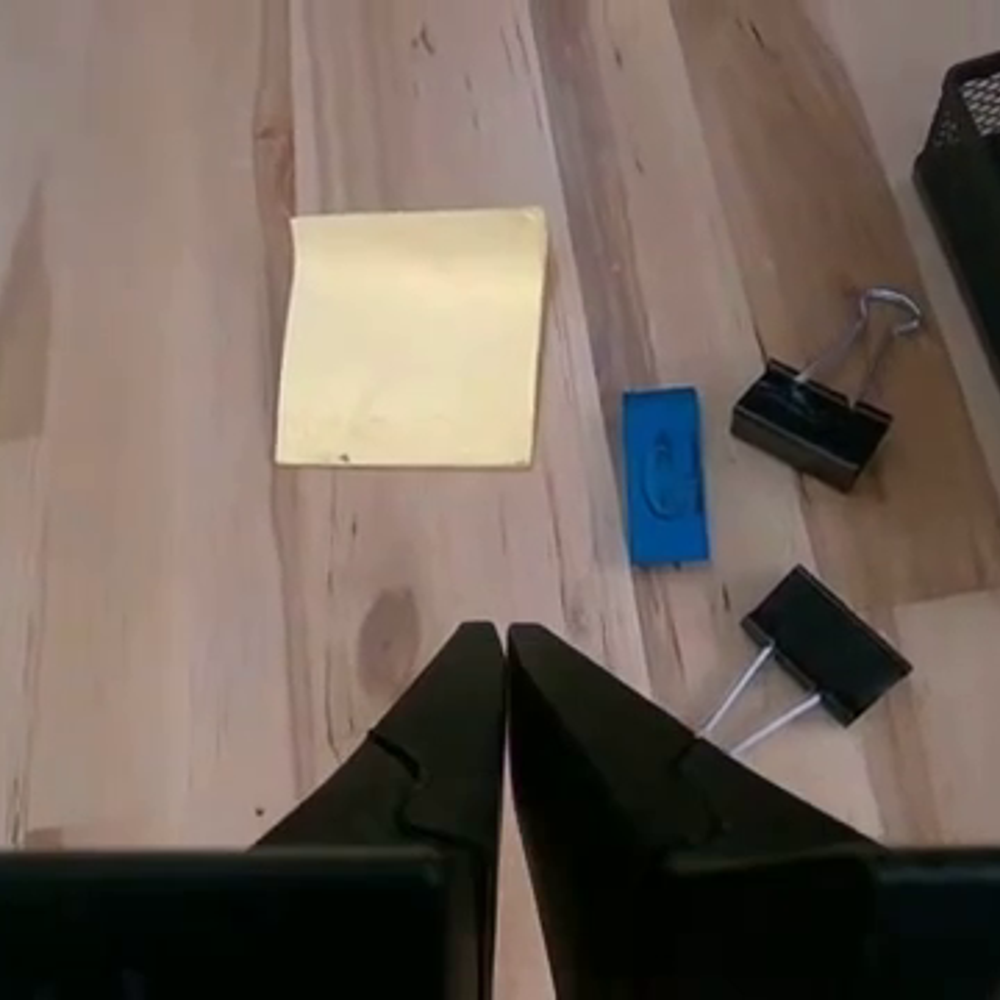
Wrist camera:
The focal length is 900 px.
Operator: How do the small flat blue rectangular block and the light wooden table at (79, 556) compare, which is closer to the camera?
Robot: The small flat blue rectangular block is closer to the camera.
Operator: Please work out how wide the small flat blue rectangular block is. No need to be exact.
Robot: Best guess: 0.02 m.
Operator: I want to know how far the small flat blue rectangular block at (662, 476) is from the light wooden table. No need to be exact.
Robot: 0.18 m
